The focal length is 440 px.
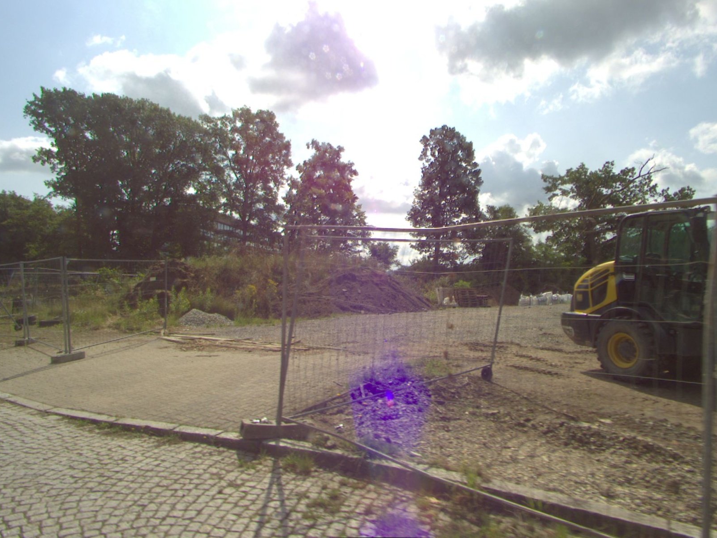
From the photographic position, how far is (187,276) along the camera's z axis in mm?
19025

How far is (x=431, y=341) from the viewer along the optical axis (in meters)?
10.1

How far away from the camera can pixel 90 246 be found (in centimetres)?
6527

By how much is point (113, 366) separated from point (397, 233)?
22.1ft

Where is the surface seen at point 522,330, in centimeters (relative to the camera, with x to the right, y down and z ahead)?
(483, 173, 1271)

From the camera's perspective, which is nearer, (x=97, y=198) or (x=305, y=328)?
(x=305, y=328)

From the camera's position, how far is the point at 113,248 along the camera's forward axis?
6510 cm

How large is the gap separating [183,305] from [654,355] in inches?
569

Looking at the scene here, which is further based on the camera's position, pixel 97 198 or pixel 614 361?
pixel 97 198

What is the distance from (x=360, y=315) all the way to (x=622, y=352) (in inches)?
504

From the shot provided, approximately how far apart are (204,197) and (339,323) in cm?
5974

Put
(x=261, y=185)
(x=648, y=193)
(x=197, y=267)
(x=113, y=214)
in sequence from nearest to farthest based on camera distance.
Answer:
(x=197, y=267) < (x=648, y=193) < (x=113, y=214) < (x=261, y=185)

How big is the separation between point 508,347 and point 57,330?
42.0ft

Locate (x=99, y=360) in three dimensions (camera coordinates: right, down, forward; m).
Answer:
(-4.91, 1.68, 8.53)

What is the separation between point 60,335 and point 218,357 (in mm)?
6701

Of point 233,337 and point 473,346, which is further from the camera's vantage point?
point 233,337

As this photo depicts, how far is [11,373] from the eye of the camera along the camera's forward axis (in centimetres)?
757

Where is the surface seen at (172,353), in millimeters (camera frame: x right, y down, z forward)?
(-3780, 1660, 9104)

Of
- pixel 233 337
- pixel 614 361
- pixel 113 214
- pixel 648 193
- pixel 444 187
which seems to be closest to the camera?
pixel 614 361

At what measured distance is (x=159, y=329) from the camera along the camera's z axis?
42.8 ft

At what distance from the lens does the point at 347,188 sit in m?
62.9

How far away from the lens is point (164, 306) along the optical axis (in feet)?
57.5

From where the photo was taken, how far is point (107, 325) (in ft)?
47.4
